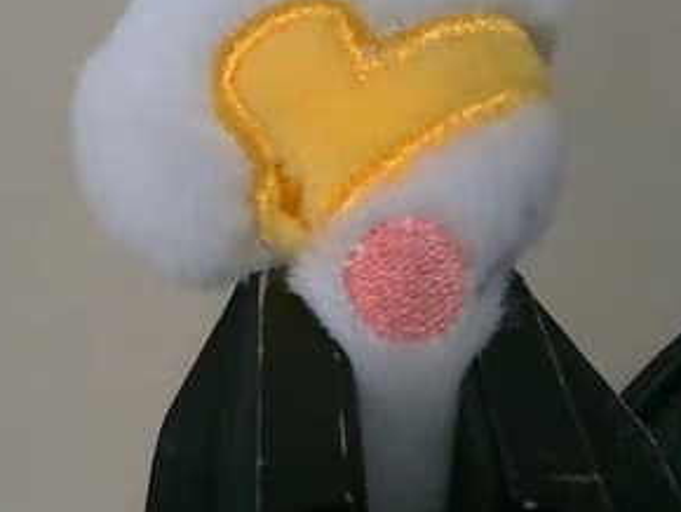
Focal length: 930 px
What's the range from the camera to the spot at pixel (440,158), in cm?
The range from the camera to the spot at pixel (440,158) is 7.1 cm.
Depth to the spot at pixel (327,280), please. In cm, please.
The depth of the spot at pixel (327,280) is 7.2 cm.
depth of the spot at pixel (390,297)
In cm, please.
The camera is separated from the spot at pixel (390,297) by 7.0 cm.
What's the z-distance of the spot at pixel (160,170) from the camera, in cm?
In this image, the depth of the spot at pixel (160,170) is roughly 7.8 cm.
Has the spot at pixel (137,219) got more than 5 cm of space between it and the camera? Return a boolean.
True
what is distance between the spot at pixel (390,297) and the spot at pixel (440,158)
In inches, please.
The direct distance between the spot at pixel (390,297) and the spot at pixel (440,158) works out to 0.4 in.
